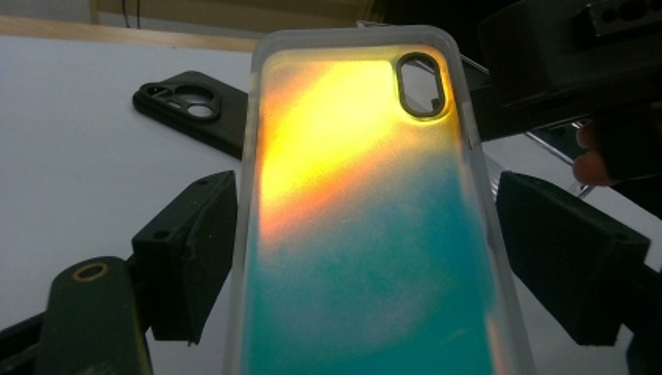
Along the optical axis, what's the offset from pixel x=77, y=277 to pixel x=461, y=211? In millimetres, please. 24 mm.
Along the optical axis, what's the offset from pixel x=370, y=117 to pixel x=149, y=199? In millimetres, please. 94 mm.
Find the distance between pixel x=522, y=92 and the camera. In millimetres, please. 80 mm.
